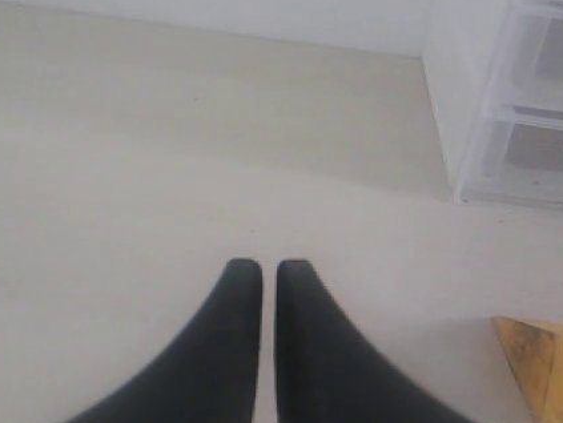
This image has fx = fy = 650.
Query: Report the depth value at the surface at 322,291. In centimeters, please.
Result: About 10.3 cm
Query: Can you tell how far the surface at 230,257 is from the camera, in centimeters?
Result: About 40.9 cm
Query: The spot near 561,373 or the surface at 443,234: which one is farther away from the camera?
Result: The surface at 443,234
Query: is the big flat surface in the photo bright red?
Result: no, it's pale
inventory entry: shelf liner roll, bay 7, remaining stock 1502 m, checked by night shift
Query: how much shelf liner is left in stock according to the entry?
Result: 1502 m
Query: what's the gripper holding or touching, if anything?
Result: nothing that i can see
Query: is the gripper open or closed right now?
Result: almost closed, just a small gap
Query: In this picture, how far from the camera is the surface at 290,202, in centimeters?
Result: About 45.8 cm
